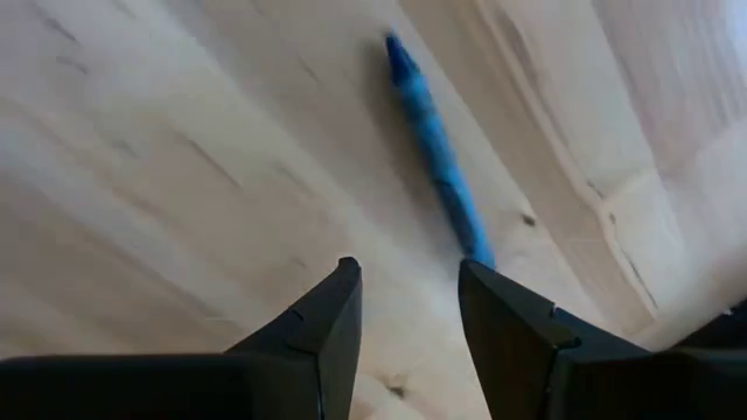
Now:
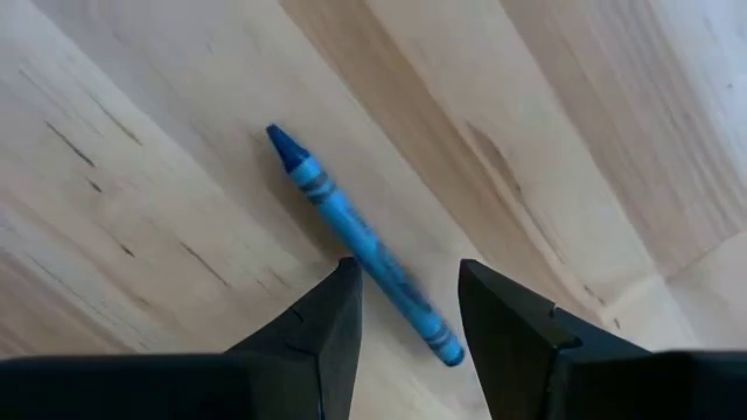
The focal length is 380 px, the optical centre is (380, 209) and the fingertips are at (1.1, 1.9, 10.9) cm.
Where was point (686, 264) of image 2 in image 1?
[681, 158]
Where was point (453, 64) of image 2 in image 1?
out of view
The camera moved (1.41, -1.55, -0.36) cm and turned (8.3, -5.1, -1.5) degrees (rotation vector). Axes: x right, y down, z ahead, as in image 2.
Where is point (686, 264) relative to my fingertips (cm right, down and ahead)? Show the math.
Same point in image 1: (681, 158)
Lens distortion: small
Without the rotation = (681, 158) rotated by (-8.3, 5.1, 1.5) degrees = (738, 220)
Parallax in x = 738 - 686 = 52 px
Pixels from centre = 738 - 380 = 358 px
Depth = (focal length × move right - pixels from centre × move ahead) / parallax = (380 × 1.41 - 358 × (-0.36)) / 52 = (535.8 - (-128.88)) / 52 = 664.68 / 52 = 12.8 cm
Right of the camera ≈ 10.5 cm
Down from the camera ≈ 1.9 cm
From the fingertips = (right, down, depth) - fingertips = (10.5, 1.9, 12.8) - (1.1, 1.9, 10.9) = (9.4, 0.0, 1.9) cm
Is that point where the fingertips would close? no
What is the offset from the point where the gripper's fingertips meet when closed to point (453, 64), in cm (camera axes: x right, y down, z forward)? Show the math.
Same point in image 1: out of view, so can't triangulate
Depth ≈ 10.1 cm
Right of the camera = (x - centre x) × depth / focal length = (453 - 380) × 10.1 / 380 = 1.9 cm
Down from the camera = (y - centre y) × depth / focal length = (64 - 209) × 10.1 / 380 = -3.9 cm
From the fingertips = (right, down, depth) - fingertips = (1.9, -3.9, 10.1) - (1.1, 1.9, 10.9) = (0.8, -5.8, -0.8) cm
Is that point where the fingertips would close? no
